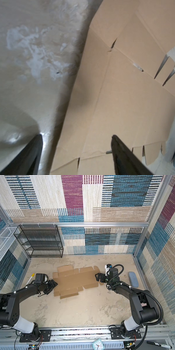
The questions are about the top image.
Relative to my fingers, the flat brown cardboard sheet near (131, 98) is on my right.
Looking down the gripper's axis, the fingertips are behind the flat brown cardboard sheet near (131, 98) by 0.09 m.
